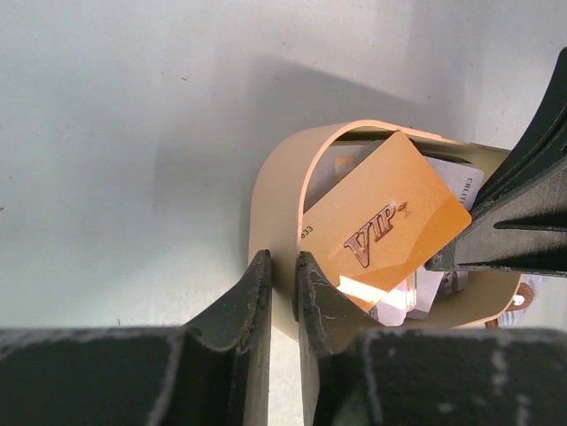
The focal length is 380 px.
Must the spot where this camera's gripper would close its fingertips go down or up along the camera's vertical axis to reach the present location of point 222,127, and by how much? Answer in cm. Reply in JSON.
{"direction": "up", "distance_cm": 5.5}

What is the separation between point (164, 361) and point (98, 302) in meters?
0.125

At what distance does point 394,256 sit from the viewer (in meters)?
0.173

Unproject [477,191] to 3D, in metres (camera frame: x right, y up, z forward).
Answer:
(0.096, 0.011, 0.186)

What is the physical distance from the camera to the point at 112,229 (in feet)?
0.468

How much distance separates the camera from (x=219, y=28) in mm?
159

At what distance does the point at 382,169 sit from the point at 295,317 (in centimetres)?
7.6

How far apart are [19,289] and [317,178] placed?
0.393ft

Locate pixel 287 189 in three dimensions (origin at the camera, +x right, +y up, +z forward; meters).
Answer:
(0.002, 0.009, 0.143)

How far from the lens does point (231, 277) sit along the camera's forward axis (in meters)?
0.174

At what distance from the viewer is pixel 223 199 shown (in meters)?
0.168

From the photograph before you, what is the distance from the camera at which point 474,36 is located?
0.268 meters

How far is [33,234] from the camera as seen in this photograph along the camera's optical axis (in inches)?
5.07

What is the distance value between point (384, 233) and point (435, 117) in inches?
4.72

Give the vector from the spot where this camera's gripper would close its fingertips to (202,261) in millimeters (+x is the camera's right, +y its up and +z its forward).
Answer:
(-36, -2, 15)

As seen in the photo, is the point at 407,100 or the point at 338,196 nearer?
the point at 338,196

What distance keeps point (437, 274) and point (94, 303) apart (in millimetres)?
165

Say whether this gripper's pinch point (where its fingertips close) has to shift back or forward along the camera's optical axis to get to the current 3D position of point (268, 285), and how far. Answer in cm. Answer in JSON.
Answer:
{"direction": "back", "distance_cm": 3.6}

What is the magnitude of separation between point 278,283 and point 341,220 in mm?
42

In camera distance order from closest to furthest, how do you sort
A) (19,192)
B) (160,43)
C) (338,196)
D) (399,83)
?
(19,192) → (160,43) → (338,196) → (399,83)

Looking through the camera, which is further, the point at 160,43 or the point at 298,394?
the point at 298,394

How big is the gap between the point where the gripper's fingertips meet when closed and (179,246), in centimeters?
4.5

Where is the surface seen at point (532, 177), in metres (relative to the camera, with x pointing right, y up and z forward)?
(0.111, 0.016, 0.167)

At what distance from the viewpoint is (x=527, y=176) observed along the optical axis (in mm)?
169

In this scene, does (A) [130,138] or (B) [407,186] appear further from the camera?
(B) [407,186]

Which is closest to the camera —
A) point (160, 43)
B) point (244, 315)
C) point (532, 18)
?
point (244, 315)

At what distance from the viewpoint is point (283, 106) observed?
0.593ft
